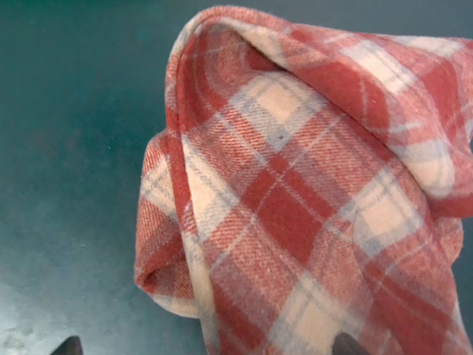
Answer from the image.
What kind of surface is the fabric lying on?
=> It is lying on a smooth, dark green-blue surface.
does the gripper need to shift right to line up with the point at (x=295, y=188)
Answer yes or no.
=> Yes
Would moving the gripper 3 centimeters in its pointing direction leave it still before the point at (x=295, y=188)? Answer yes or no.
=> Yes
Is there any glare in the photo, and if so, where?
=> Yes, soft glare at the lower left
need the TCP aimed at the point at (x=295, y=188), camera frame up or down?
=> In the camera picture, the vertical way to aim at the point at (x=295, y=188) is up.
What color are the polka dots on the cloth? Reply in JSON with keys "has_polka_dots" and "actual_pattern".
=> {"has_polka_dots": false, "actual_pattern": "plaid"}
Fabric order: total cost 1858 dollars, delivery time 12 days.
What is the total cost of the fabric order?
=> The total cost of the fabric order is 1858 dollars.
